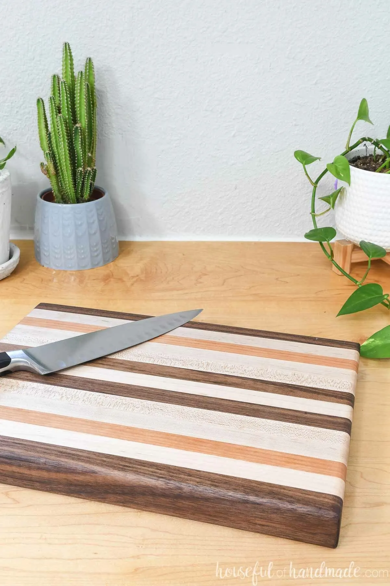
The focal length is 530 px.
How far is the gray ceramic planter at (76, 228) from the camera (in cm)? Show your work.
Endpoints: (34, 229), (117, 229)
Actual size ≈ 14.8 cm
Apparent size = 117 - 34 = 83 px
Depth = focal length * actual size / apparent size = 530 * 14.8 / 83 = 94.5 cm
